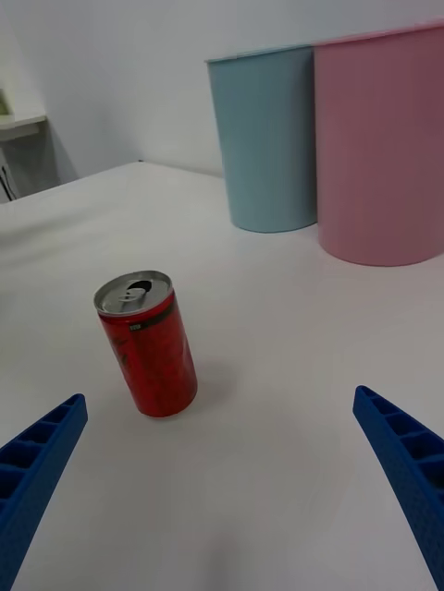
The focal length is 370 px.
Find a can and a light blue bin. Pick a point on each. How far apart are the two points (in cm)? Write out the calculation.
Can: pixel (143, 323), depth: about 22.3 cm
Light blue bin: pixel (264, 115), depth: about 43.7 cm
Difference across the image: about 25.7 cm
Depth difference = 43.7 - 22.3 = 21.4 cm
Total distance = sqrt(difference across the image^2 + depth difference^2) = sqrt(25.7^2 + 21.4^2) = 33.4 cm
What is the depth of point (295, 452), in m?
0.240
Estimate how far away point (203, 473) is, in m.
0.237
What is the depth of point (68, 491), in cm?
24.0
